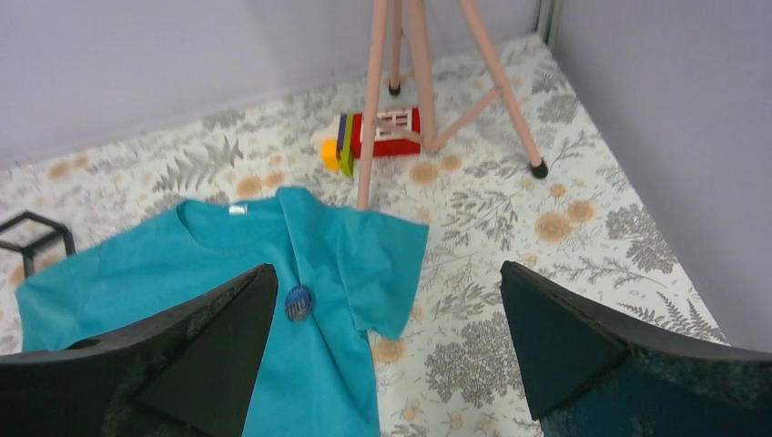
To be in line with the T-shirt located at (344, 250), the fingertips should slide 0.056m left.
The approach-axis offset between the TCP and the T-shirt is 0.210m.
